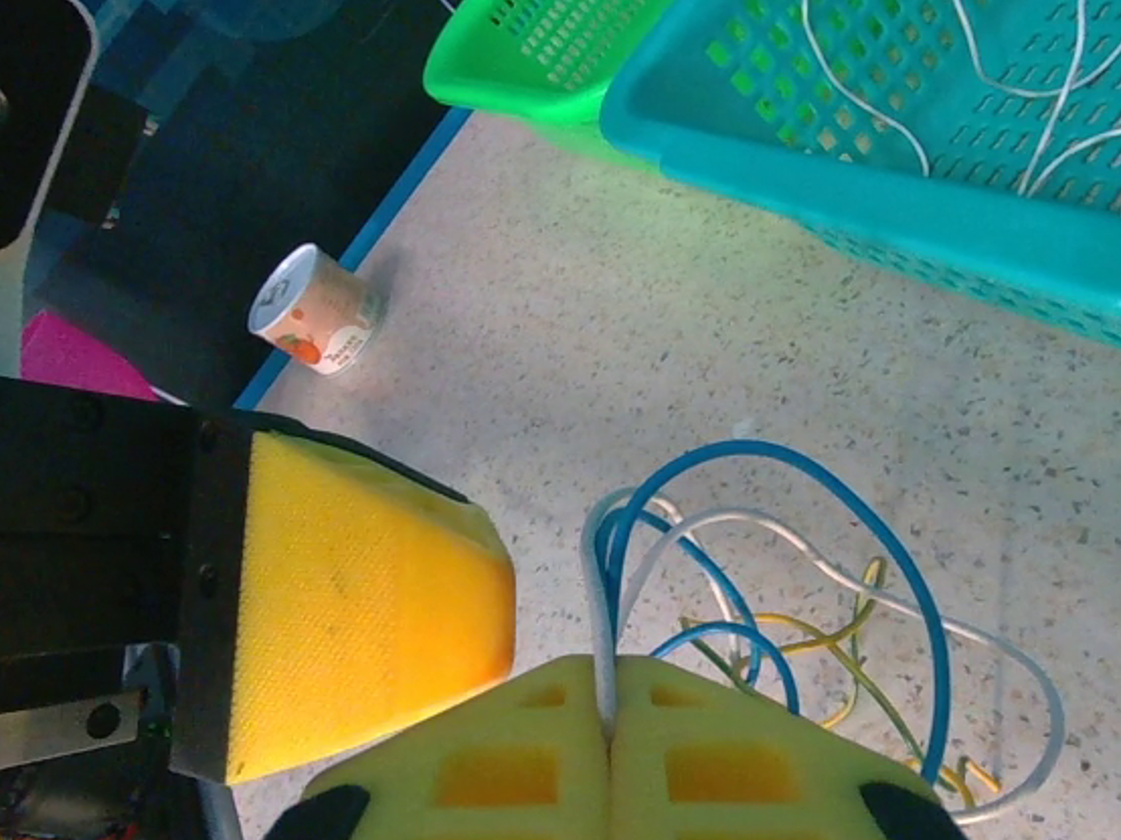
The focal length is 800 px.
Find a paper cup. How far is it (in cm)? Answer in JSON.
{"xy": [316, 310], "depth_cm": 53.2}
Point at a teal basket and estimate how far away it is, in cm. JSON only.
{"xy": [725, 98], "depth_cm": 28.2}
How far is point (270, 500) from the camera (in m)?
0.130
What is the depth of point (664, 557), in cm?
29.6
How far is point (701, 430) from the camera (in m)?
0.316
